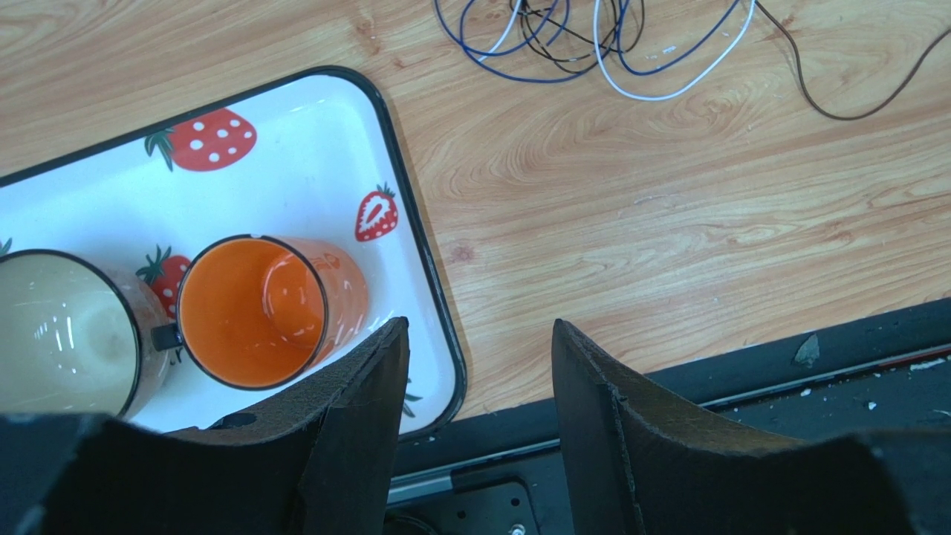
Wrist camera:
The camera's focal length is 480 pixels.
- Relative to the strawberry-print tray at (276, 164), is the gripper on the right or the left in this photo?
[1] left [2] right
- 2
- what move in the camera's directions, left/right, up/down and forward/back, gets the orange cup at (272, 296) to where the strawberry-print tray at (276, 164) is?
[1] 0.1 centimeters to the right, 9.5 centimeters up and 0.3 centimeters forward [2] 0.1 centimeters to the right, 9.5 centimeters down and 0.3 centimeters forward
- 1
